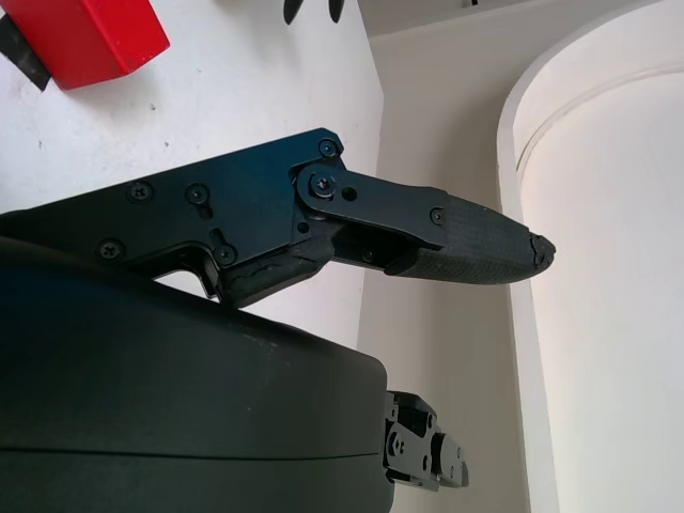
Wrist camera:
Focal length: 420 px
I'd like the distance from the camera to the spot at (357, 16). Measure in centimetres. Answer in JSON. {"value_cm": 83.0}
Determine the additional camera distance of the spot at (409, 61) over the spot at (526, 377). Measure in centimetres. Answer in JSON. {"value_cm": 62.7}
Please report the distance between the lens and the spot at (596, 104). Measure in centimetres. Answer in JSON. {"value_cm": 97.6}
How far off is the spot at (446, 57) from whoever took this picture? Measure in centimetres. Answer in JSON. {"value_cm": 118.8}
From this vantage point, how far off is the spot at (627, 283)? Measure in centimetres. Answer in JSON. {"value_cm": 74.9}
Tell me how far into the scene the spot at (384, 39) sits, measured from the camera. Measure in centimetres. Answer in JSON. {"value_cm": 130.5}
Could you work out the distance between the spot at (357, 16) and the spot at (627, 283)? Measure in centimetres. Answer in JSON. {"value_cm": 72.0}
